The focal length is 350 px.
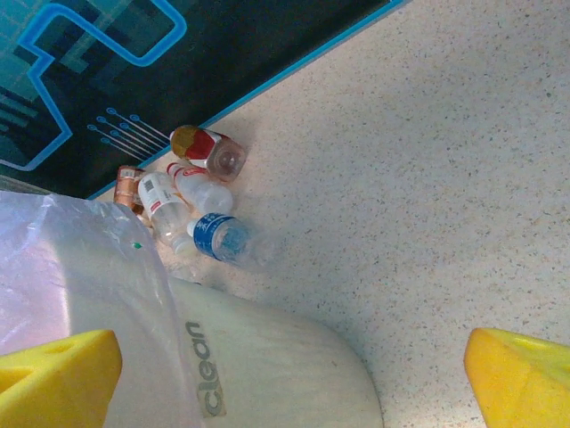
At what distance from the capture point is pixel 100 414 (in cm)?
8.5

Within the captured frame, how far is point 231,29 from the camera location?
53.9 cm

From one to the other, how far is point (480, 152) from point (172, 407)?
0.355 meters

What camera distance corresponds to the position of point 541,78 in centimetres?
34.0

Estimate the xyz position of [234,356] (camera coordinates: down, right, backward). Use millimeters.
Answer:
(79, -29, -197)

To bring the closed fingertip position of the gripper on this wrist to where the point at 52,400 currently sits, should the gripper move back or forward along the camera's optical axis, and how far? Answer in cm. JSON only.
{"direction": "back", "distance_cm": 2.5}

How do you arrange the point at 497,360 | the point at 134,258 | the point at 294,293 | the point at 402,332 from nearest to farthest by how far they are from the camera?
the point at 497,360 → the point at 134,258 → the point at 402,332 → the point at 294,293

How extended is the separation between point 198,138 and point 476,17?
410 millimetres

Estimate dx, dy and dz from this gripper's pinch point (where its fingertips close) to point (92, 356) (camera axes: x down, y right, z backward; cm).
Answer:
(-0.2, -4.7, 1.2)

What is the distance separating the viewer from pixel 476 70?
1.259 feet

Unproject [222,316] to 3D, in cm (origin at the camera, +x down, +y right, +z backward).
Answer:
(6.1, -3.9, -21.3)

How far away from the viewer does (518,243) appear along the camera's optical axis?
12.10 inches

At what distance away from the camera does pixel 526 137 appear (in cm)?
33.1

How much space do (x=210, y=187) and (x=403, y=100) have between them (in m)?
0.292

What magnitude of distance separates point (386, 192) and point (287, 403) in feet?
0.870

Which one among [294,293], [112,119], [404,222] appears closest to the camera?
[404,222]

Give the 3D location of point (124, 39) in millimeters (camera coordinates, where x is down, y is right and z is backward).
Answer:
(-280, -255, -544)

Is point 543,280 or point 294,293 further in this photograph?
point 294,293

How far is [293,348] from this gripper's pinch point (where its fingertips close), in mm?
163

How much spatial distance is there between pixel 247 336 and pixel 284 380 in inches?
1.46

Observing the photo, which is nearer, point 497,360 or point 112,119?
point 497,360

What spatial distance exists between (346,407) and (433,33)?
17.13 inches

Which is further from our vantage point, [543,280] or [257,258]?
[257,258]

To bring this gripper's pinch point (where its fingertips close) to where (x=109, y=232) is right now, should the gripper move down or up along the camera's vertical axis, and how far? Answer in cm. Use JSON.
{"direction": "up", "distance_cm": 2.8}

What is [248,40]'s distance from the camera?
555 mm

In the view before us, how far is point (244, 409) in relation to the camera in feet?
0.595

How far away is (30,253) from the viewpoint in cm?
14.2
